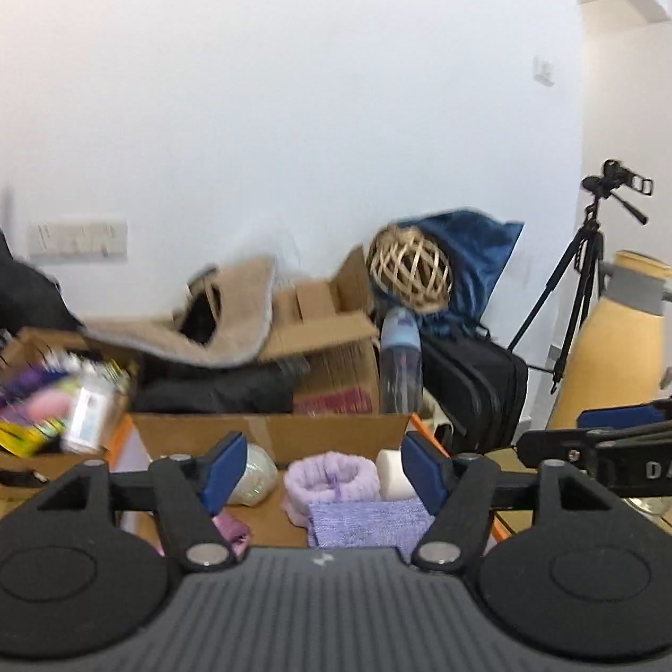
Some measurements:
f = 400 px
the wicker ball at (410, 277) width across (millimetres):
225
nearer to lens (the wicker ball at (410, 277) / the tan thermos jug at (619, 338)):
tan thermos jug
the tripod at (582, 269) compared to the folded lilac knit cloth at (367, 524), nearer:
folded lilac knit cloth
